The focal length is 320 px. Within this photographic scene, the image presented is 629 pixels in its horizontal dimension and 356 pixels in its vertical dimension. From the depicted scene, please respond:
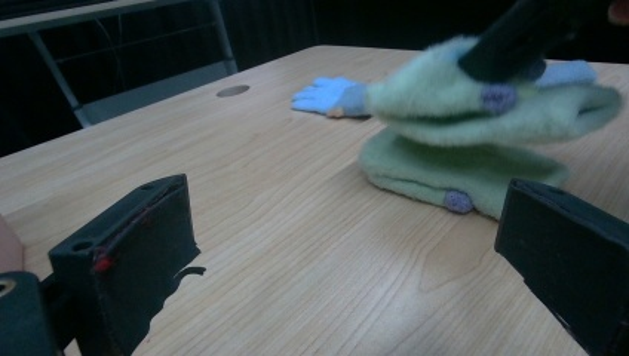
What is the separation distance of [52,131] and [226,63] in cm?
86.0

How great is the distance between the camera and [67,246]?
58 millimetres

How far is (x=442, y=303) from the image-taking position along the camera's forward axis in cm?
14.4

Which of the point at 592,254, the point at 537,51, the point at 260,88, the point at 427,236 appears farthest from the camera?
the point at 260,88

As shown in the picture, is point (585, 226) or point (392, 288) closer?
point (585, 226)

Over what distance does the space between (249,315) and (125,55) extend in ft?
5.672

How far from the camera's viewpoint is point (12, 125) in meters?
1.280

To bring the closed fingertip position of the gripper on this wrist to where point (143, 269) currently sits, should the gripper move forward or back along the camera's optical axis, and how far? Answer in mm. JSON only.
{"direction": "back", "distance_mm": 44}

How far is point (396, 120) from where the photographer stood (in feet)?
0.621

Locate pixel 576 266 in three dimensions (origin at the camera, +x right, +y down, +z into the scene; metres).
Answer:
(0.056, 0.019, 0.069)

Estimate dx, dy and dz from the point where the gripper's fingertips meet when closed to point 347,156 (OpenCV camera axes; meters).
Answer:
(0.018, -0.025, 0.151)

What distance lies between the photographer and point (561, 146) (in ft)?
0.758

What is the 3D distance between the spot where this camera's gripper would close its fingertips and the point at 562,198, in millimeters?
62

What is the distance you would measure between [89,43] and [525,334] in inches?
70.78

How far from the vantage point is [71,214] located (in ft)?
0.834

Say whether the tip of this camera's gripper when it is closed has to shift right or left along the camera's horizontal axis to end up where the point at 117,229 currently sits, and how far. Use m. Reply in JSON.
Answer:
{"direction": "left", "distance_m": 0.049}

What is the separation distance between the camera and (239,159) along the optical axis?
289 millimetres

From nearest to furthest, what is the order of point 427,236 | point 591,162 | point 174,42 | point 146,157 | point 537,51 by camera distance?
point 537,51, point 427,236, point 591,162, point 146,157, point 174,42

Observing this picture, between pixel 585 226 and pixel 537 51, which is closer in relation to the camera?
pixel 585 226

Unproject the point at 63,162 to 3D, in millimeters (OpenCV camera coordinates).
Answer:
(-275, -18, 349)

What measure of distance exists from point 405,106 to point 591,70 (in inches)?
9.77

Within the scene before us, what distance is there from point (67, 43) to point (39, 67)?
6.79 inches

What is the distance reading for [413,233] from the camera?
18.3 centimetres

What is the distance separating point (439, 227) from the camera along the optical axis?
183 millimetres

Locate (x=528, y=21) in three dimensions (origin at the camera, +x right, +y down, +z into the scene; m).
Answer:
(0.092, -0.068, 0.137)

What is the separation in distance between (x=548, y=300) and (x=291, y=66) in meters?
0.524

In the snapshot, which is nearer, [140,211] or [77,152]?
[140,211]
